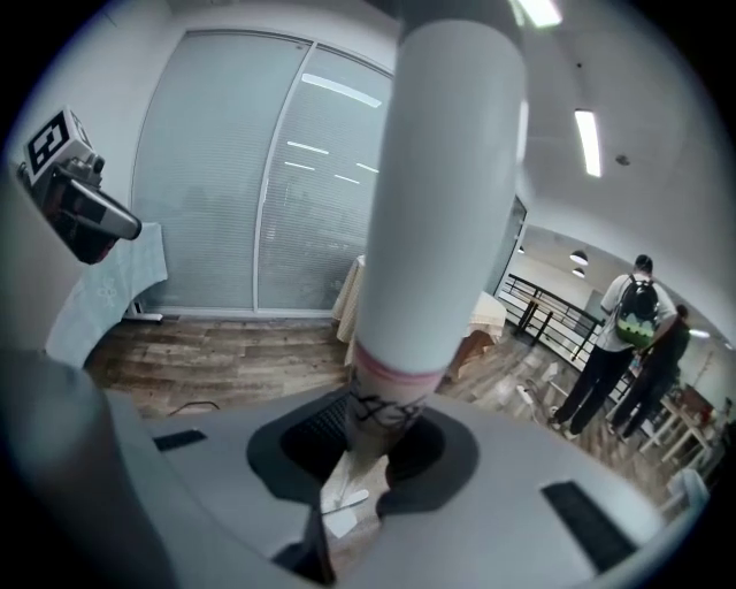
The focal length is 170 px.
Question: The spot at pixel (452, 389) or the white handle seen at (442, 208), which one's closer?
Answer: the white handle seen at (442, 208)

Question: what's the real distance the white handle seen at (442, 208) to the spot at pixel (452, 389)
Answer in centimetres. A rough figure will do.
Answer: approx. 154 cm

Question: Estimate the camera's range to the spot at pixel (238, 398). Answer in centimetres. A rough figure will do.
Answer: approx. 72 cm

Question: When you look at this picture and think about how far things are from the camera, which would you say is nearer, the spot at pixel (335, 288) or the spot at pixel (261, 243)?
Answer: the spot at pixel (261, 243)

